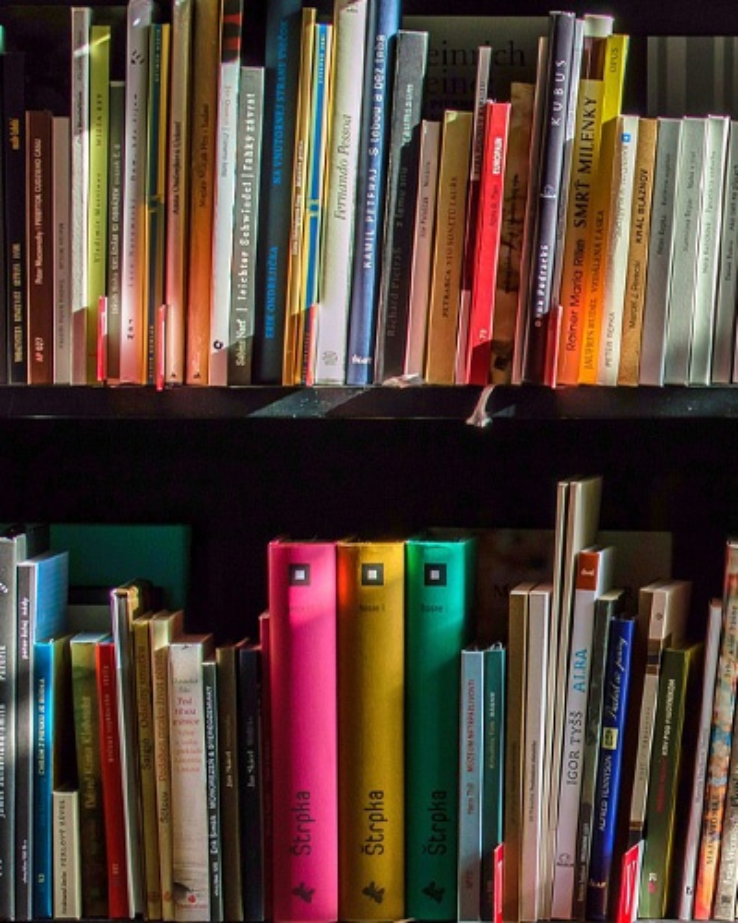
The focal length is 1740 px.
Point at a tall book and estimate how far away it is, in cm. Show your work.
Location: (401, 203)
Endpoints: (382, 381), (412, 34)
Size in pixels = √((412 - 382)² + (381 - 34)²) = 348 px
Physical size ≈ 22.7 cm
Depth = focal length · physical size / size in pixels = 1740 · 22.7 / 348 = 113.5 cm
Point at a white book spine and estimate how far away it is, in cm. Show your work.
Location: (82, 181)
Endpoints: (78, 381), (82, 8)
Size in pixels = √((82 - 78)² + (381 - 8)²) = 373 px
Physical size ≈ 24.4 cm
Depth = focal length · physical size / size in pixels = 1740 · 24.4 / 373 = 113.8 cm
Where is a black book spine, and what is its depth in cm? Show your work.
Location: (548, 198)
Endpoints: (534, 383), (563, 13)
Size in pixels = √((563 - 534)² + (383 - 13)²) = 371 px
Physical size ≈ 23.6 cm
Depth = focal length · physical size / size in pixels = 1740 · 23.6 / 371 = 110.7 cm
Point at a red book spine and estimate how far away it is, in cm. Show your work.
Location: (486, 242)
Endpoints: (475, 383), (497, 106)
Size in pixels = √((497 - 475)² + (383 - 106)²) = 278 px
Physical size ≈ 17.8 cm
Depth = focal length · physical size / size in pixels = 1740 · 17.8 / 278 = 111.4 cm
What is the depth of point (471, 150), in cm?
112.2
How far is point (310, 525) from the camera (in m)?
1.35
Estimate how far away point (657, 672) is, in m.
1.14
